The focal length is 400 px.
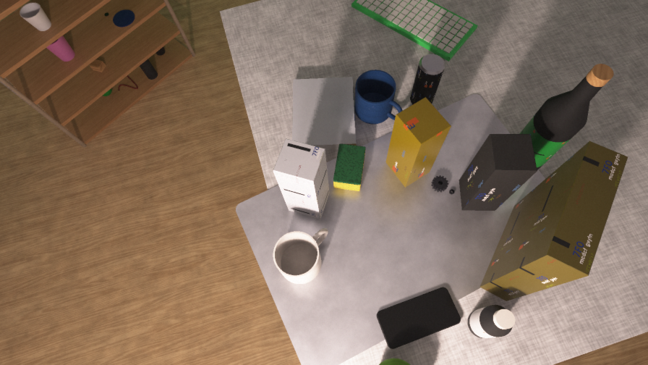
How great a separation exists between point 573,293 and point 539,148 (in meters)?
0.287

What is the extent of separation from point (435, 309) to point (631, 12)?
0.918 m

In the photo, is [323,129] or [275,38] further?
[275,38]

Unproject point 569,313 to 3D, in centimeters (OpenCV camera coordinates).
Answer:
(46.1, 24.7, 75.9)

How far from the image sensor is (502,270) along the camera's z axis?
2.256ft

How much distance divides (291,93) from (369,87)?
18.9cm

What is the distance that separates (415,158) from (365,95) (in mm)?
285

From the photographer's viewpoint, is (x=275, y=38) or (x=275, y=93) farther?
(x=275, y=38)

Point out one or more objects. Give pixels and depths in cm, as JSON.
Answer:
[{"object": "bottle", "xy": [491, 321], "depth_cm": 66.3}, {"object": "box", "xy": [557, 226], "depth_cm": 53.8}, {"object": "can", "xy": [427, 77], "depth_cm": 83.7}]

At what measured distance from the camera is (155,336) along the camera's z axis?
1.583m

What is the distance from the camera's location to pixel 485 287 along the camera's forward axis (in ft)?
2.518

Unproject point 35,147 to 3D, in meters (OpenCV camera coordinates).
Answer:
(-1.390, -0.169, 1.942)

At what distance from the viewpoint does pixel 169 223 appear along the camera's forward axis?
176.0 centimetres

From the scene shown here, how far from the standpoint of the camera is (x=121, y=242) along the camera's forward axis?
1.736 metres

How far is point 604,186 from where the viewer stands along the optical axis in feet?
1.819

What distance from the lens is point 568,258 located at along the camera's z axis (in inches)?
20.46

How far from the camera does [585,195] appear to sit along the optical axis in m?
0.551

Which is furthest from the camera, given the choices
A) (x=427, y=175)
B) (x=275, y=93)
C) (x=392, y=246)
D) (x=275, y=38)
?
(x=275, y=38)
